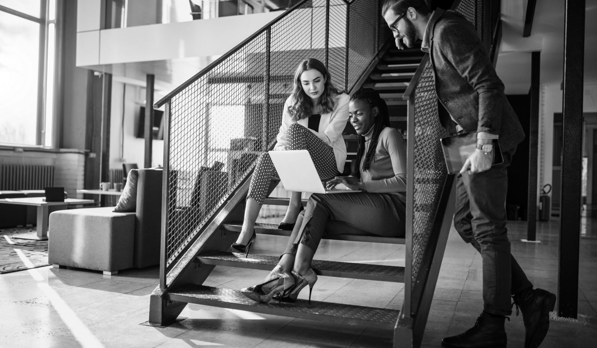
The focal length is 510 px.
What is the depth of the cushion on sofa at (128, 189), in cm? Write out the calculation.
Endpoints: (138, 169), (121, 212)
Actual span: about 39.2 cm
Span in pixels = sqrt((138 - 121)^2 + (212 - 169)^2) = 46 px
Depth = focal length * actual span / span in pixels = 510 * 39.2 / 46 = 434.6 cm
